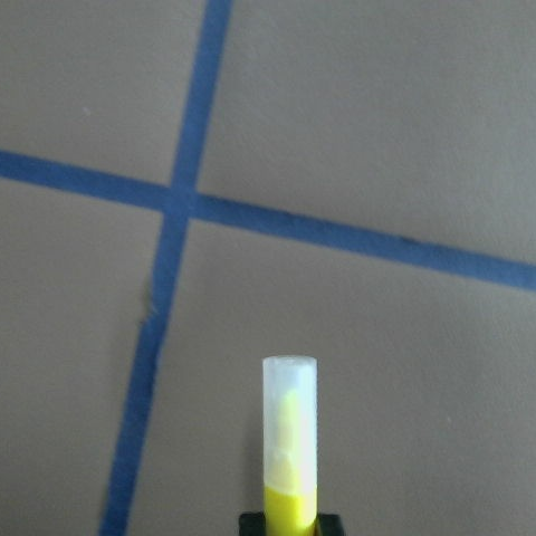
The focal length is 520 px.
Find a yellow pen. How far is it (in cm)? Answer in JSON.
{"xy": [288, 374], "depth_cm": 13.8}
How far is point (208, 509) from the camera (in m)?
0.189
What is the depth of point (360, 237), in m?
0.199
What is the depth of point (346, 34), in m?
0.205
